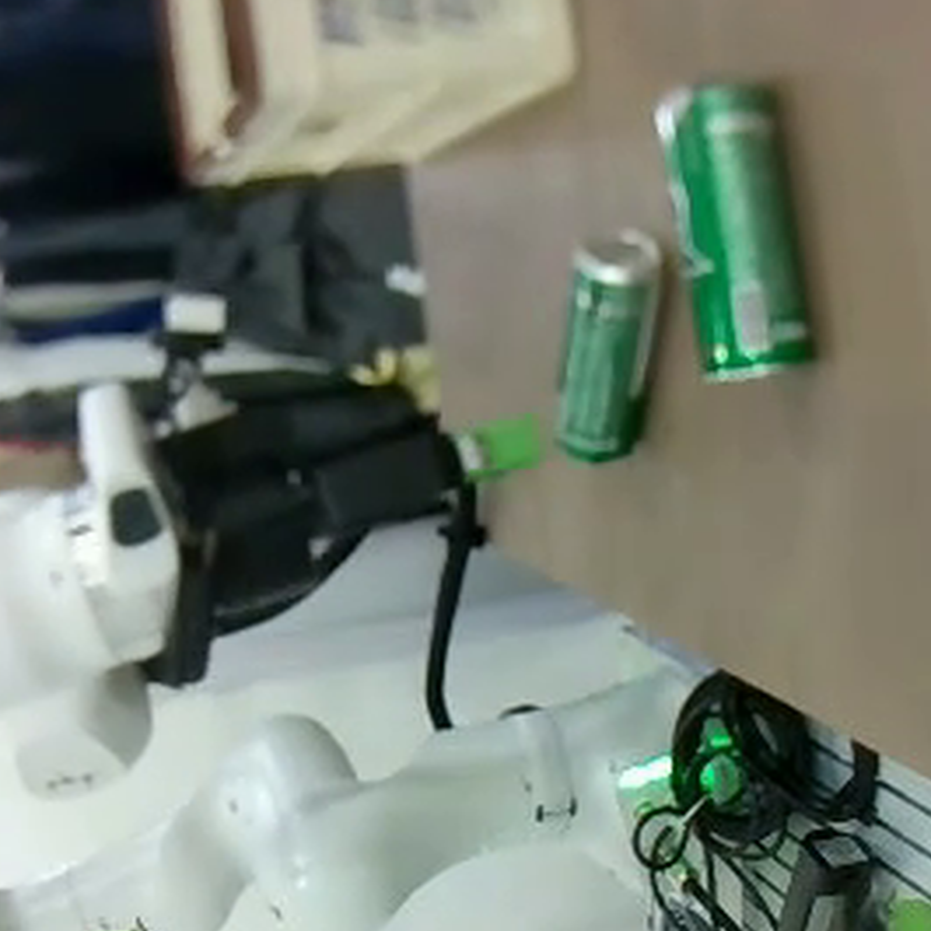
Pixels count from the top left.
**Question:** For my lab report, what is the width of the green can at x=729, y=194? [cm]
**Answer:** 5.2 centimetres

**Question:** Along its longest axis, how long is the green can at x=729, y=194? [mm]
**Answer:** 129 millimetres

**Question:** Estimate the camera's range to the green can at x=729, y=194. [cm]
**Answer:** 52.3 centimetres

